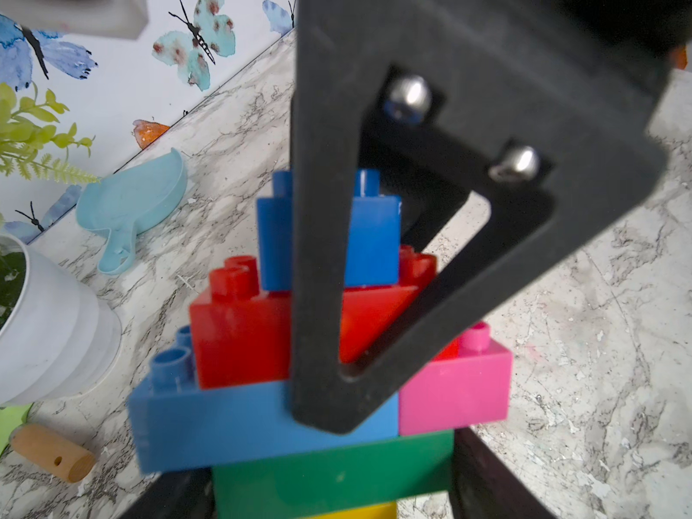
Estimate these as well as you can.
Prompt: Okay, how far behind the green brick @ 332,476 does the spot at 285,77 sit?
a) 0.737 m
b) 0.409 m
Response: b

Prompt: Can you tell if the spot at 118,437 is closer to the camera than the spot at 194,484?
a) Yes
b) No
Response: b

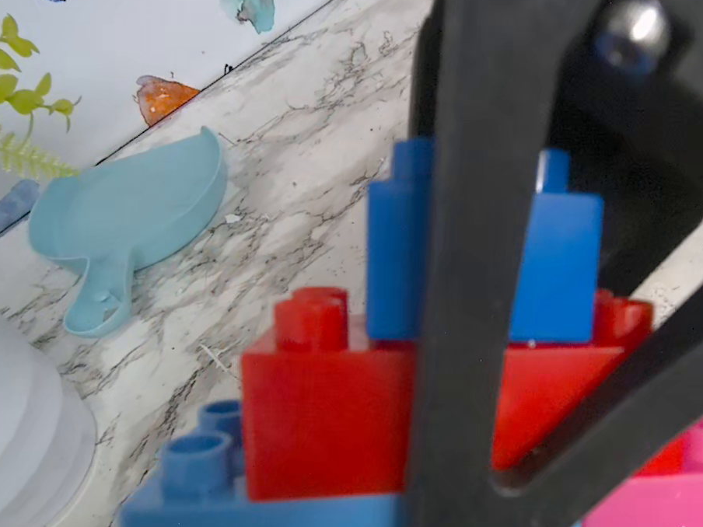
Prompt: Okay, how far behind the spot at 104,222 does the spot at 407,1 sit?
a) 0.105 m
b) 0.188 m
Response: a

Prompt: Can you tell if the spot at 316,365 is closer to the camera than the spot at 309,258?
a) Yes
b) No
Response: a

